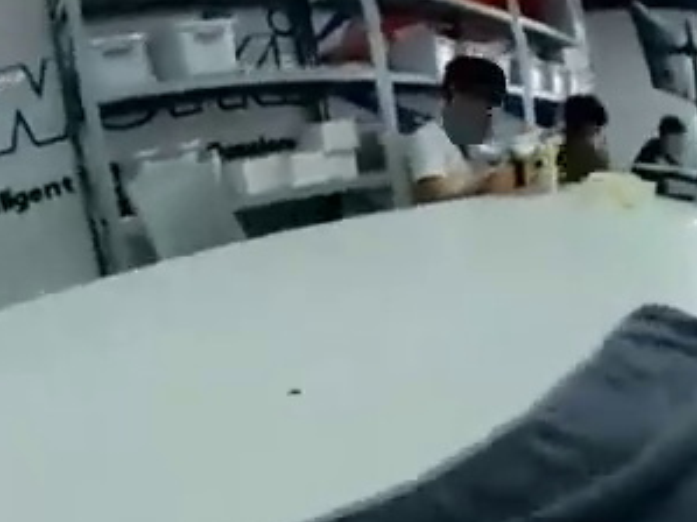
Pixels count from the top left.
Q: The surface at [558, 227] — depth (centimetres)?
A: Measured from the camera, the surface at [558, 227] is 100 cm away.
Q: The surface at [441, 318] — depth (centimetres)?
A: Measured from the camera, the surface at [441, 318] is 53 cm away.
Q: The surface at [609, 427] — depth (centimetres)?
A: Measured from the camera, the surface at [609, 427] is 31 cm away.
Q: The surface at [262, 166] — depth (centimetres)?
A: Measured from the camera, the surface at [262, 166] is 225 cm away.
